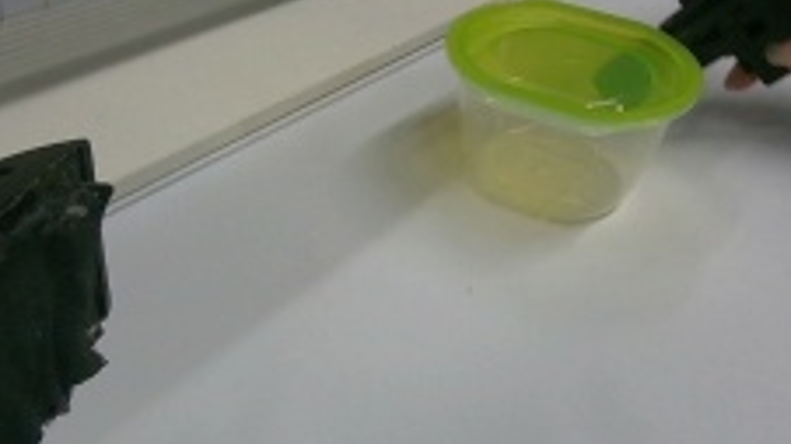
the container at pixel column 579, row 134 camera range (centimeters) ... 29
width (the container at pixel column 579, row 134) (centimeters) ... 8
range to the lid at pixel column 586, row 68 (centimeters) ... 36
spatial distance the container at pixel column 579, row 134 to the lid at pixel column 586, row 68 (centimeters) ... 8
